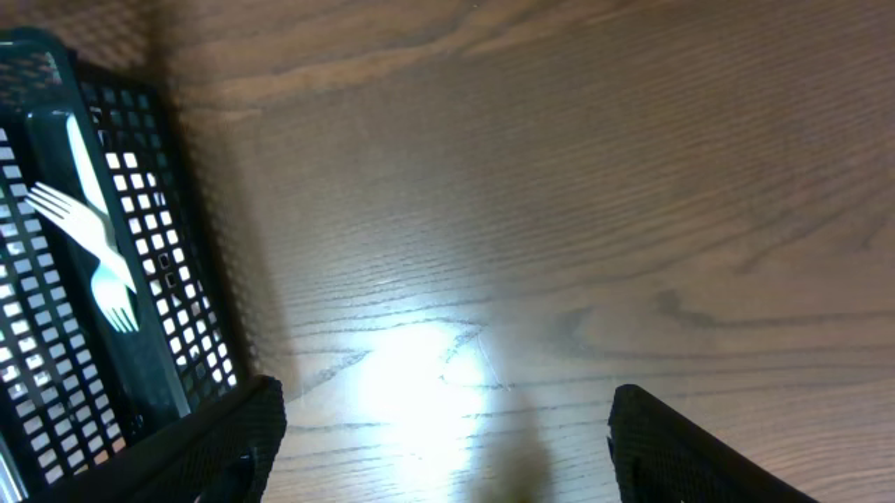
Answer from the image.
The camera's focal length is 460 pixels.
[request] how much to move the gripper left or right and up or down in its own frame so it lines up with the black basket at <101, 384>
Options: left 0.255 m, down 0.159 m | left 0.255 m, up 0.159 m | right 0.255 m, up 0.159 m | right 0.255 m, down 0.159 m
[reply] left 0.255 m, down 0.159 m
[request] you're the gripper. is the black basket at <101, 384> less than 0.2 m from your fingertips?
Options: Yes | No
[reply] No
